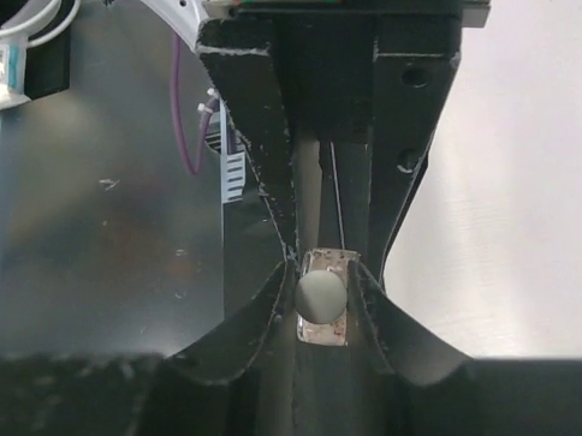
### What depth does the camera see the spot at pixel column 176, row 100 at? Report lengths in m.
Somewhere near 0.59m.

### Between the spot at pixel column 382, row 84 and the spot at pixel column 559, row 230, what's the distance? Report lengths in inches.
About 14in.

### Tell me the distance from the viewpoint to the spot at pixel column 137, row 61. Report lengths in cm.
64cm from the camera.

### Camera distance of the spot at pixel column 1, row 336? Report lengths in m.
That's 0.57m.

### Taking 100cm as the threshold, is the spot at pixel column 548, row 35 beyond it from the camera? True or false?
false

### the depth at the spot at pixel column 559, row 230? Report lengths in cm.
Maybe 41cm.

